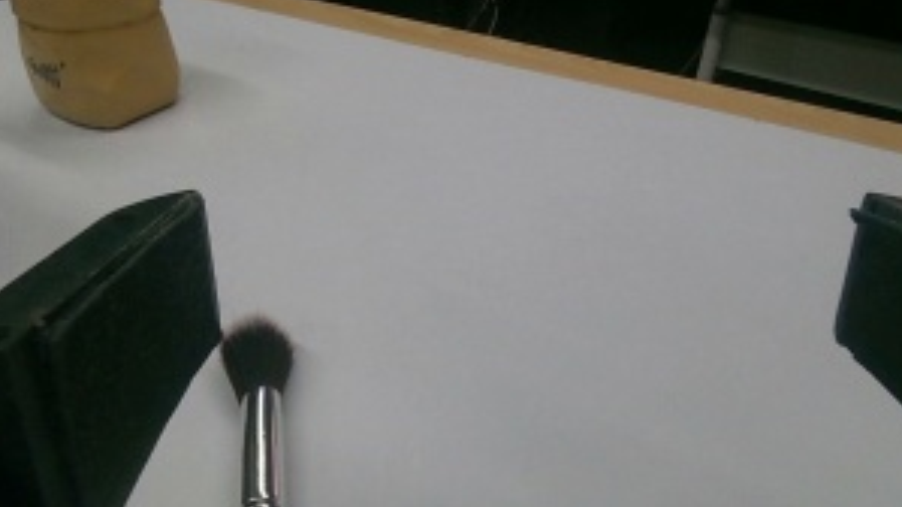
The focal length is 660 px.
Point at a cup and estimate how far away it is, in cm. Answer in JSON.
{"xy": [98, 52], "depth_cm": 34.5}
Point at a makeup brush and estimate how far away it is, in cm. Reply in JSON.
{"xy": [254, 345], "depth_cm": 21.1}
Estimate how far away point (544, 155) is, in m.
0.355
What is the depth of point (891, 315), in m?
0.085
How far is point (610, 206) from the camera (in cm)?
31.6
